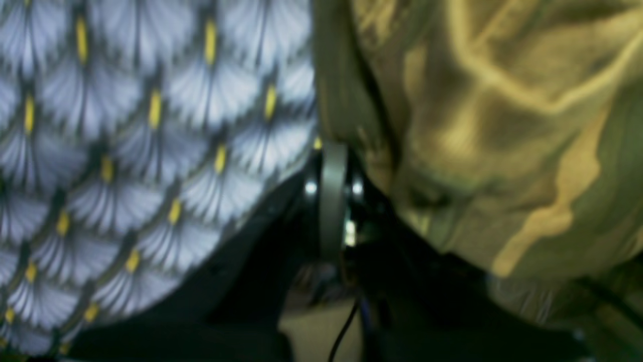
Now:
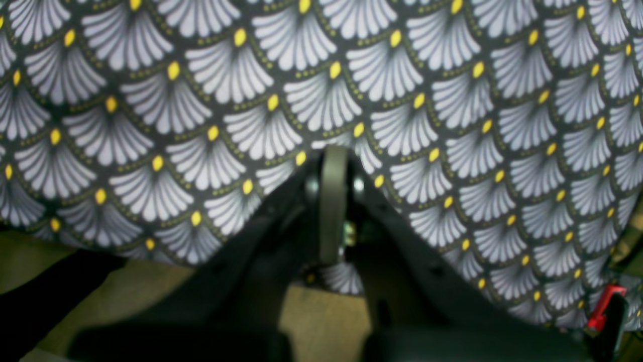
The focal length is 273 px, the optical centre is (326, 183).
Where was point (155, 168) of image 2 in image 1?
moved
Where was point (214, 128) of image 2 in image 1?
moved
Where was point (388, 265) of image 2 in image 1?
on the gripper
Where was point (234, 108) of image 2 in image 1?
moved
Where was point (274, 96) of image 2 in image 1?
moved
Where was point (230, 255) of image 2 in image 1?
on the gripper
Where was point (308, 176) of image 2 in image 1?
on the gripper
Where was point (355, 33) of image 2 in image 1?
out of view
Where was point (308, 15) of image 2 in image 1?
out of view
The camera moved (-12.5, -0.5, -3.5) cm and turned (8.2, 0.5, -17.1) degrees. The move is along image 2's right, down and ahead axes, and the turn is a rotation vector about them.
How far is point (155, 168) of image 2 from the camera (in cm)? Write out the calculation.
Same point in image 1: it moved, so can't triangulate
Depth by eye ≈ 11.8 cm
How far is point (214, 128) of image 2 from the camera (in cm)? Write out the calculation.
Same point in image 1: it moved, so can't triangulate
Depth by eye ≈ 11.6 cm
